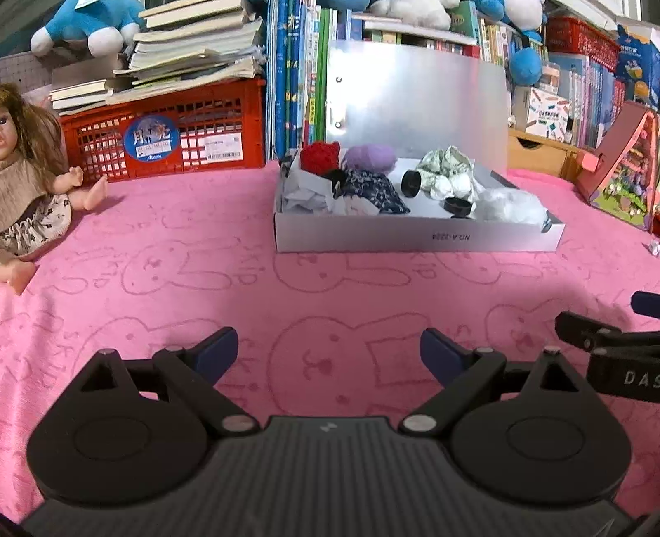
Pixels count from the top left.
In terms of distance to the camera, between the spot at pixel (81, 306) and the spot at pixel (171, 42) the larger belongs to the spot at pixel (171, 42).
The spot at pixel (467, 25) lies at a distance from the spot at pixel (434, 256) of about 490 millimetres.
The distance from the camera to the spot at pixel (425, 231) is 254 millimetres.
distance from the spot at pixel (317, 148) to the spot at pixel (425, 231) is roughly 208 millimetres
The distance of the spot at pixel (212, 131) from the spot at pixel (81, 306) is about 337 millimetres.
The spot at pixel (212, 131) lies at roughly 425 millimetres from the camera.
Looking at the spot at pixel (434, 256) and the spot at pixel (317, 148), the one further back is the spot at pixel (317, 148).
In this image, the depth of the spot at pixel (467, 25) is roughly 411 millimetres.
